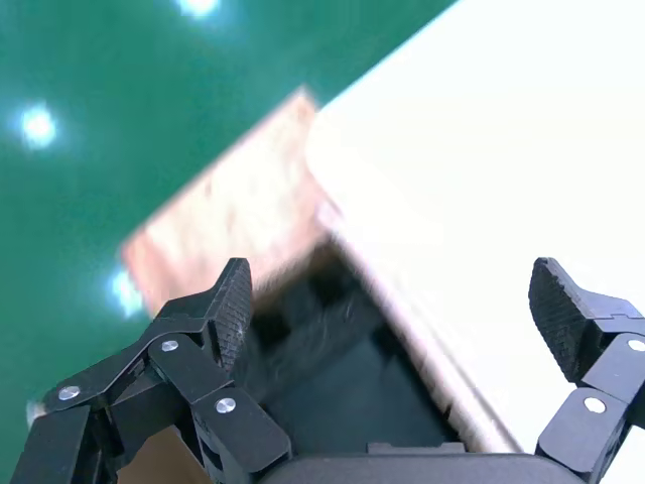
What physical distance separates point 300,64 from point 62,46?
0.846 ft

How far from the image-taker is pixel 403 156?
1.323ft

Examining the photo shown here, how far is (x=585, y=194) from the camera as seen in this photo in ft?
1.229

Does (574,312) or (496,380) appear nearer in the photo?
(574,312)

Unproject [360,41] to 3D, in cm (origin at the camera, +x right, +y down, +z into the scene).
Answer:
(3.6, -18.9, 41.3)

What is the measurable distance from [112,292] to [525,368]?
41.6 cm

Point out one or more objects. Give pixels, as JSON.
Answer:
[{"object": "carton", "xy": [249, 213]}]

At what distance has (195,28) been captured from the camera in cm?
44.8

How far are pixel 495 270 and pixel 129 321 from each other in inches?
14.61

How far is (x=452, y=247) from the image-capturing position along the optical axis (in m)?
0.393

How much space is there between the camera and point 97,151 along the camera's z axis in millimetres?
474

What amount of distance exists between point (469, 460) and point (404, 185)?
34.9 cm

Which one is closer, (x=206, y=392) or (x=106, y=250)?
(x=206, y=392)

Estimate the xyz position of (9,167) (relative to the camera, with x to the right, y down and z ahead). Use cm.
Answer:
(-33.6, -8.0, 49.7)

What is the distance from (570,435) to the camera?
0.075 m

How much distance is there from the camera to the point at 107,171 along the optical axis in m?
0.472

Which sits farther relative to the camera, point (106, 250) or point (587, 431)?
point (106, 250)

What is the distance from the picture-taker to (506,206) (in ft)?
1.264
